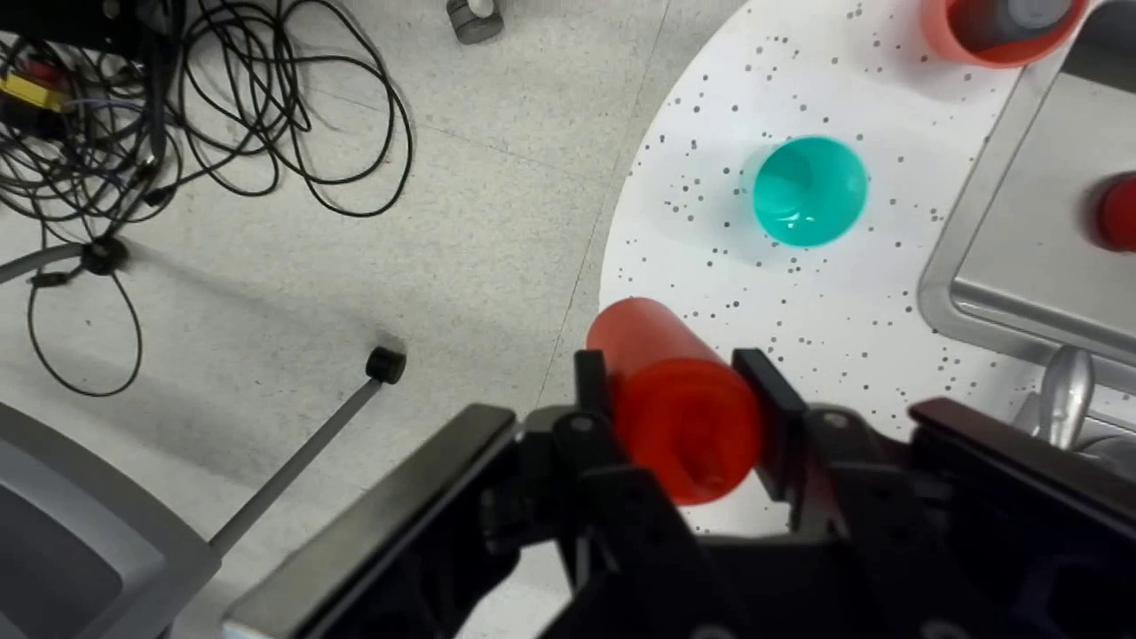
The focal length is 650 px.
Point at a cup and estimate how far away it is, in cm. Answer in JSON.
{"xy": [809, 191], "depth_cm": 29.3}
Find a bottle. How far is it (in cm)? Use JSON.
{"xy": [688, 431], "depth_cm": 14.4}
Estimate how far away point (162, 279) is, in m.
1.048
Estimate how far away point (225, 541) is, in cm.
69.9
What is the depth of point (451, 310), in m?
1.006
